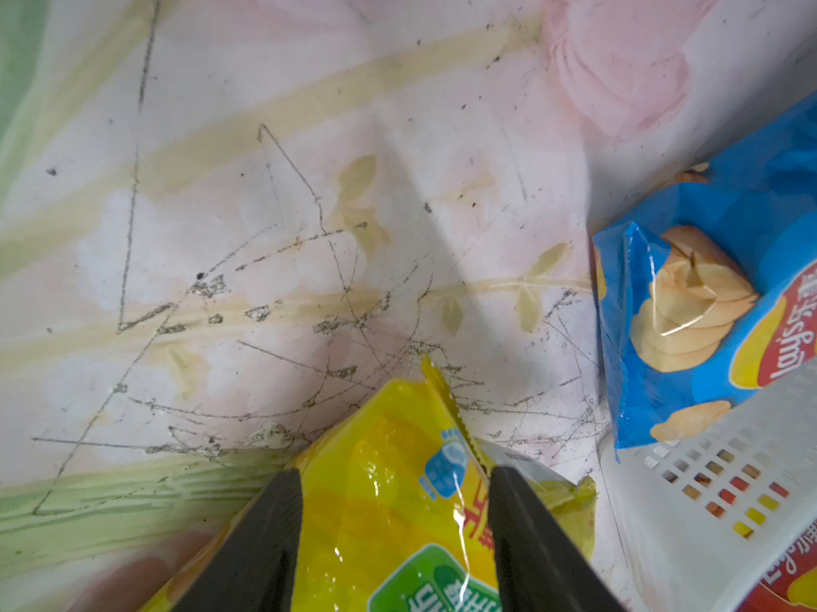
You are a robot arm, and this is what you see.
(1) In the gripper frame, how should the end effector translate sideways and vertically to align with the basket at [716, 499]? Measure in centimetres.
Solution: right: 18.2, down: 12.4
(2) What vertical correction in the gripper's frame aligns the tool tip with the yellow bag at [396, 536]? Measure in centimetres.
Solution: down: 2.5
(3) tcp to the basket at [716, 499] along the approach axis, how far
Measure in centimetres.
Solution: 8.3
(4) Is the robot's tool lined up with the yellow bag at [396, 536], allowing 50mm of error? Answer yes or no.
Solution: Yes.
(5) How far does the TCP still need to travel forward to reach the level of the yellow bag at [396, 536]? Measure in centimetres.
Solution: 0.5
